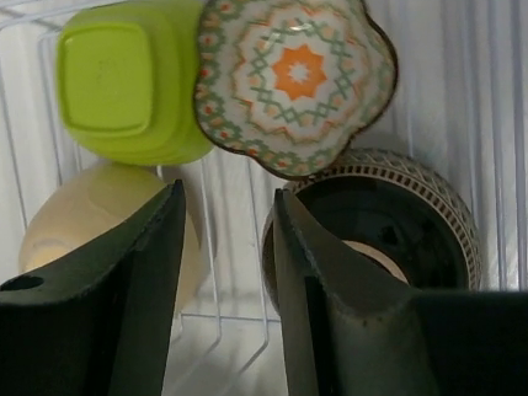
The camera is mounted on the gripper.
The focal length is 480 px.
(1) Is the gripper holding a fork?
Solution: No, there is no fork in the gripper.
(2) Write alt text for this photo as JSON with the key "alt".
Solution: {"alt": "A dark two-fingered gripper above colorful dishes in a white wire rack"}
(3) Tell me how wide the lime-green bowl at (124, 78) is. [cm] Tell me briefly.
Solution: It's about 7.7 cm across.
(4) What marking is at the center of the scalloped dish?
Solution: It has an orange star-like flower with a pale center.
